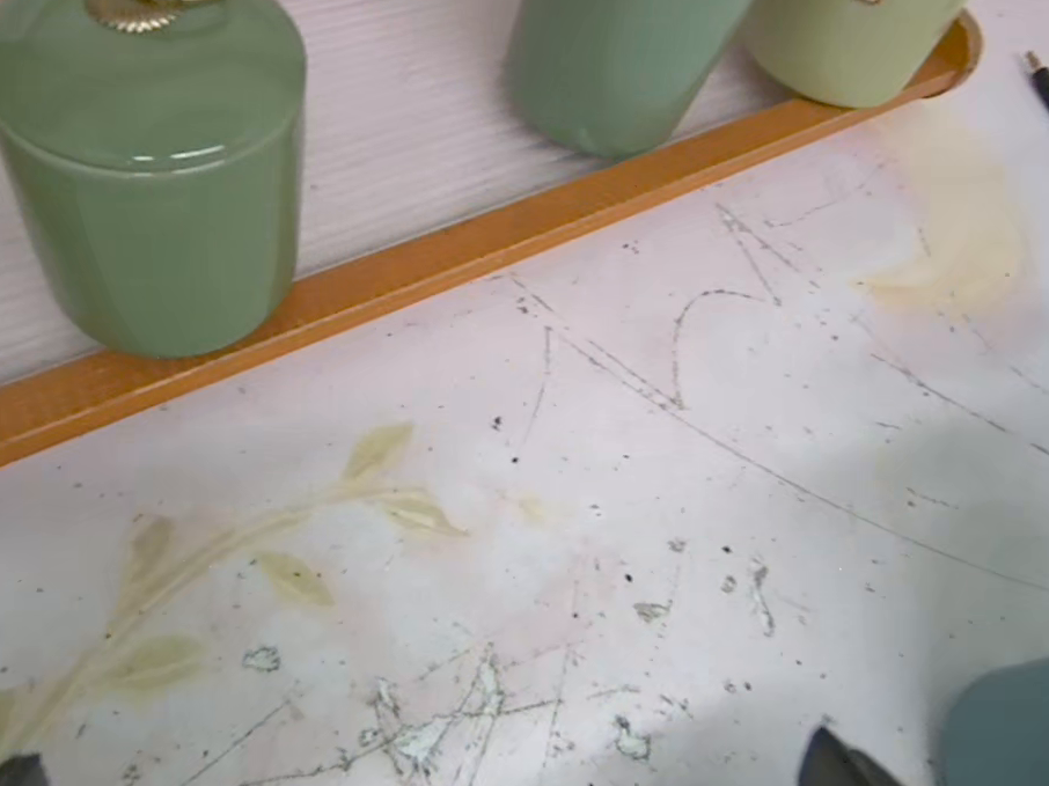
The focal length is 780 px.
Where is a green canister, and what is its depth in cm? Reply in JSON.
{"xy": [144, 67], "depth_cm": 17.2}
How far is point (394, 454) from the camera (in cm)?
25.7
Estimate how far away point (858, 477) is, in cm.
29.3
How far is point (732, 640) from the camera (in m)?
0.25
